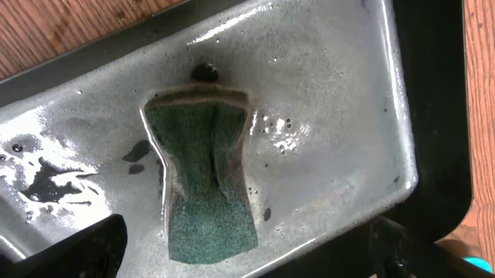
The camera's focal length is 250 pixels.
Operator: How far ahead of your fingertips is the green sponge @ column 205, row 177, counting only the way the gripper faces in mm? A rough figure will do. Number only.
Robot: 41
Operator: teleop check: sideways distance from claw to the green sponge @ column 205, row 177 in mm? A rough figure will do.
Robot: left: 22
